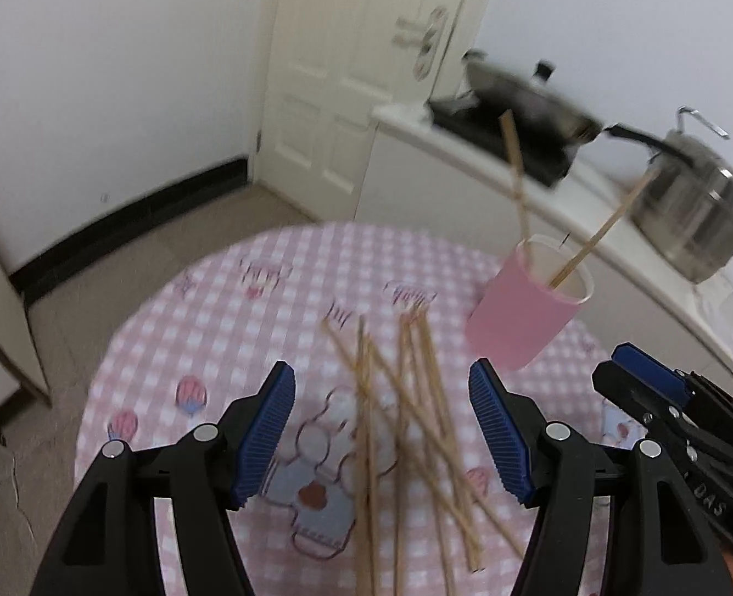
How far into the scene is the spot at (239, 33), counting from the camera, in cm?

107 cm

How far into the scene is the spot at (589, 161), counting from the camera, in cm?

73 cm

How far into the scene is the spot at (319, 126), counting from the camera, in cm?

125 cm

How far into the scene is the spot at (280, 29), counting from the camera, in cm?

107 cm

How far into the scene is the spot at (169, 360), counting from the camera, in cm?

24 cm

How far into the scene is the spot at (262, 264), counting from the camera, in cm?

34 cm

